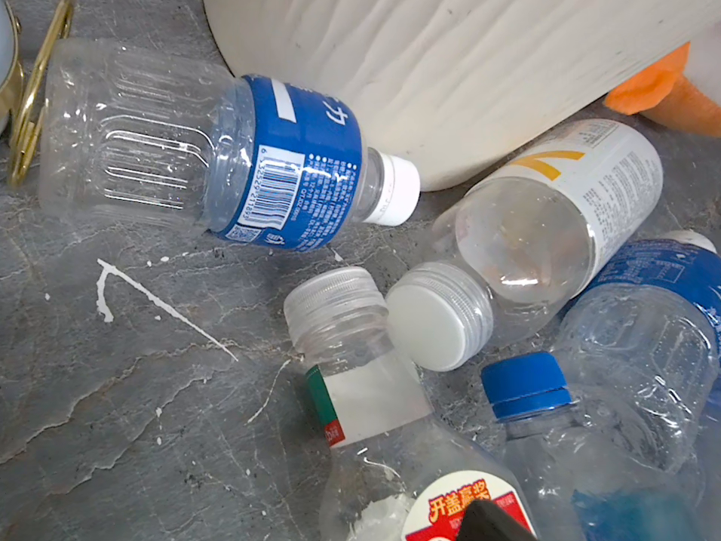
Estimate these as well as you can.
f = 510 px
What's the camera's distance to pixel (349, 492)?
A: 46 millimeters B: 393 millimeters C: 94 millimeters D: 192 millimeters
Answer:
D
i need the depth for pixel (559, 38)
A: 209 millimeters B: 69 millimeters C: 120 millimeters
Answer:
A
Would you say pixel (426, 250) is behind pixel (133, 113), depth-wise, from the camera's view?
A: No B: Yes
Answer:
B
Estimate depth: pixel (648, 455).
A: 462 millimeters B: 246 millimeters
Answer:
B
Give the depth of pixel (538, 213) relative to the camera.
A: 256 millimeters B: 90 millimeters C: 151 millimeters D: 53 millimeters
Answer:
A
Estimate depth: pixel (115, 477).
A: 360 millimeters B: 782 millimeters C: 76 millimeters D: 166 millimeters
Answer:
D
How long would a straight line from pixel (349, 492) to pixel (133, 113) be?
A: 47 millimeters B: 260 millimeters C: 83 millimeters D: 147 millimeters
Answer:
D
